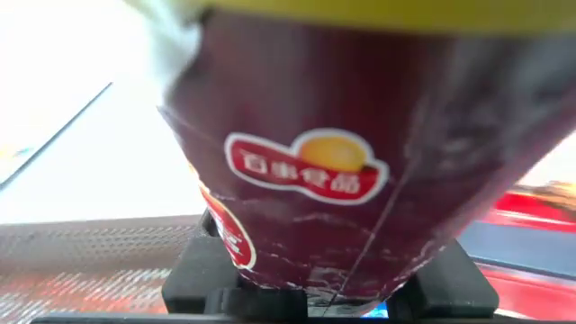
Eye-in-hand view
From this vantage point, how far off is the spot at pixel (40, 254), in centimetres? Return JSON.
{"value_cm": 38.0}
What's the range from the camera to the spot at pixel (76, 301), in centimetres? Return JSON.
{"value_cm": 35.6}
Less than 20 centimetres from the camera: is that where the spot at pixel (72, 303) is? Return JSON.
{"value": false}
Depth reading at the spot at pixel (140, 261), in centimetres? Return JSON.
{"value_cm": 38.5}
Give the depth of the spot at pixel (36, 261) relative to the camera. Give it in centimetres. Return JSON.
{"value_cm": 38.2}
